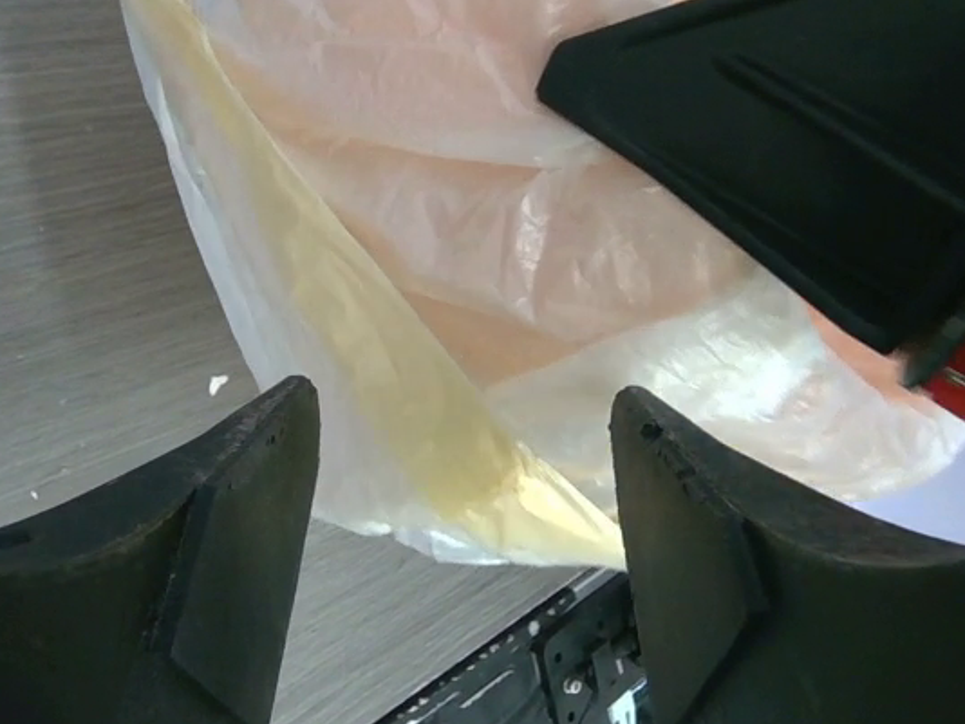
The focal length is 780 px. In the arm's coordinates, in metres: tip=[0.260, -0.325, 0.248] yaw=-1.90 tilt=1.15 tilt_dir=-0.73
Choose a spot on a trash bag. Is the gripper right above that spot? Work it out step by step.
Trash bag: at (461, 271)
Spot straight below the gripper: (371, 398)
Offset right in the picture: about 0.011 m
Offset up in the picture: about 0.028 m
Picture right, in the arm's axes = (cos(yaw), sin(yaw)) = (cos(-1.90), sin(-1.90)) = (-0.323, -0.946)
Picture up, in the arm's axes = (-sin(yaw), cos(yaw)) = (0.946, -0.323)
Move = offset right * picture right + offset up * picture up = 0.011 * (-0.323, -0.946) + 0.028 * (0.946, -0.323) = (0.023, -0.019) m
New position = tip + move = (0.260, -0.325) + (0.023, -0.019) = (0.283, -0.344) m
Length of the move = sqrt(0.023^2 + (-0.019)^2) = 0.030 m
Lined up (within 0.02 m)? 0.030 >= 0.02, so no
